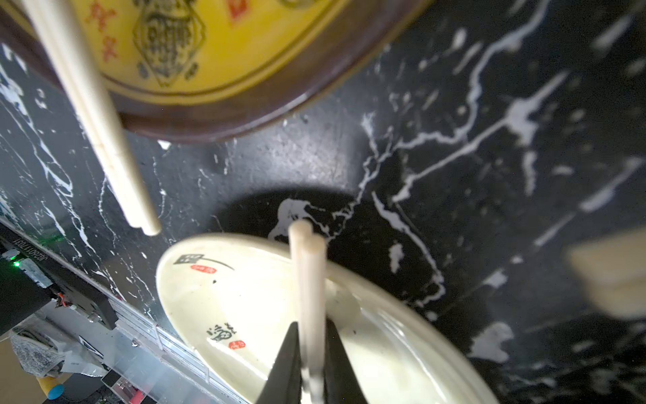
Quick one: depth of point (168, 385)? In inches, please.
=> 14.3 in
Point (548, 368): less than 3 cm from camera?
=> No
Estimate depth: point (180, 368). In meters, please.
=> 0.261 m
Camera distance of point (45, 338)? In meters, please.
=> 0.511 m
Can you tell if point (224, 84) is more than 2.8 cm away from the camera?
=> Yes
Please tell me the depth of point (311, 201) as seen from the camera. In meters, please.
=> 0.071 m
